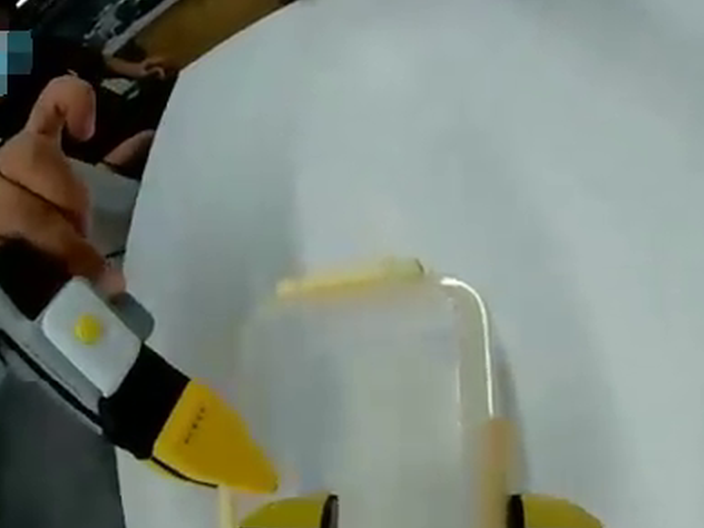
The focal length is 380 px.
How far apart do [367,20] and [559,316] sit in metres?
0.396

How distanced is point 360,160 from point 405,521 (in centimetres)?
24.0

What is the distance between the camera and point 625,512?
0.394ft

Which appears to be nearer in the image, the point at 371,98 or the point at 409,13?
the point at 371,98

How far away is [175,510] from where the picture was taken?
0.737 ft

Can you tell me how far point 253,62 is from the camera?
45.4 centimetres

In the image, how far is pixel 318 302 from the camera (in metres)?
0.242

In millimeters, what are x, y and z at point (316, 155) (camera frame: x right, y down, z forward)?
(-30, -89, 304)

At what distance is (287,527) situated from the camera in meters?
0.073

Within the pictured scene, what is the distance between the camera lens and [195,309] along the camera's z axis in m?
0.290

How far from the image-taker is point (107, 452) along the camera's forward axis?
0.920ft

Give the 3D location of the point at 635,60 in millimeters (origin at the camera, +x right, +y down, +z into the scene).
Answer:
(228, -191, 230)

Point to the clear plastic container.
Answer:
[371,450]

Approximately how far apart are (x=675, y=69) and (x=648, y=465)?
0.317m

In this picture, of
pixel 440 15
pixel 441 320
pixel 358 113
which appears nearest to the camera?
pixel 441 320

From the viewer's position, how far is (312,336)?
233mm

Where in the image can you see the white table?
(688, 251)

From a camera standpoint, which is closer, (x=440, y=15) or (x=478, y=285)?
(x=478, y=285)

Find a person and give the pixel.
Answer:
(17, 160)

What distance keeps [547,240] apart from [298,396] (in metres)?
0.173
